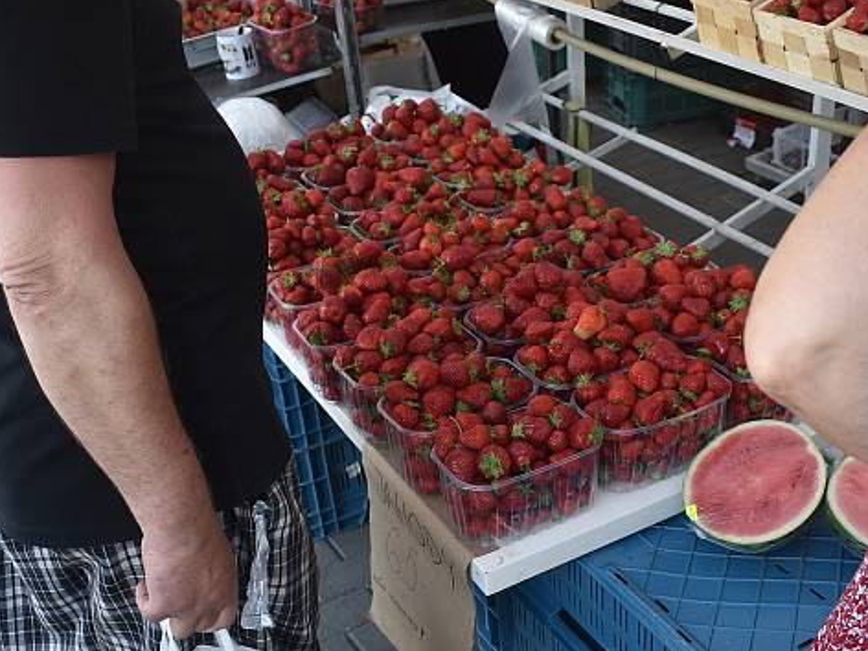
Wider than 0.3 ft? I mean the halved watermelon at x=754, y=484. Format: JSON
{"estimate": true}
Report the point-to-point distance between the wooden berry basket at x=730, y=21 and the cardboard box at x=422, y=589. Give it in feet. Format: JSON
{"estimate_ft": 3.5}
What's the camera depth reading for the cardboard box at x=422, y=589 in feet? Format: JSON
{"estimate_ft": 7.4}
